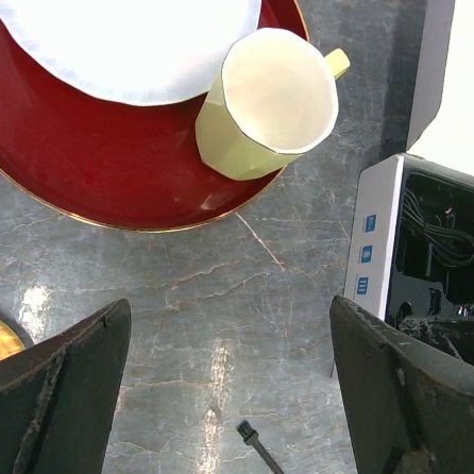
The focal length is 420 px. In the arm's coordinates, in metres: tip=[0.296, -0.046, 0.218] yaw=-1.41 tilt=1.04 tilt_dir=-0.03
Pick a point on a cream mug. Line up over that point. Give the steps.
Cream mug: pixel (282, 74)
Spot straight below the gripper: (156, 309)
Gap right in the picture ≈ 0.071 m
Gap up in the picture ≈ 0.161 m
Picture right, in the arm's axes = (cos(yaw), sin(yaw)) = (cos(-1.41), sin(-1.41)) = (0.160, -0.987)
Picture up, in the arm's axes = (-sin(yaw), cos(yaw)) = (0.987, 0.160)
Move = gap right · picture right + gap up · picture up = 0.071 · (0.160, -0.987) + 0.161 · (0.987, 0.160) = (0.170, -0.044) m
New position = tip + move = (0.296, -0.046) + (0.170, -0.044) = (0.466, -0.090) m
Length of the move = √(0.170² + (-0.044)²) = 0.176 m
Already lined up (within 0.02 m)? 0.176 ≥ 0.02, so no
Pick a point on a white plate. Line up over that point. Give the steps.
White plate: pixel (135, 52)
Spot straight below the gripper: (156, 309)
Gap right in the picture ≈ -0.025 m
Gap up in the picture ≈ 0.201 m
Picture right, in the arm's axes = (cos(yaw), sin(yaw)) = (cos(-1.41), sin(-1.41)) = (0.160, -0.987)
Picture up, in the arm's axes = (-sin(yaw), cos(yaw)) = (0.987, 0.160)
Move = gap right · picture right + gap up · picture up = -0.025 · (0.160, -0.987) + 0.201 · (0.987, 0.160) = (0.194, 0.057) m
New position = tip + move = (0.296, -0.046) + (0.194, 0.057) = (0.490, 0.011) m
Length of the move = √(0.194² + 0.057²) = 0.202 m
Already lined up (within 0.02 m)? 0.202 ≥ 0.02, so no
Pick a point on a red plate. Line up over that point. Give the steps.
Red plate: pixel (118, 165)
Spot straight below the gripper: (156, 309)
Gap right in the picture ≈ -0.034 m
Gap up in the picture ≈ 0.117 m
Picture right, in the arm's axes = (cos(yaw), sin(yaw)) = (cos(-1.41), sin(-1.41)) = (0.160, -0.987)
Picture up, in the arm's axes = (-sin(yaw), cos(yaw)) = (0.987, 0.160)
Move = gap right · picture right + gap up · picture up = -0.034 · (0.160, -0.987) + 0.117 · (0.987, 0.160) = (0.110, 0.052) m
New position = tip + move = (0.296, -0.046) + (0.110, 0.052) = (0.406, 0.006) m
Length of the move = √(0.110² + 0.052²) = 0.122 m
Already lined up (within 0.02 m)? 0.122 ≥ 0.02, so no
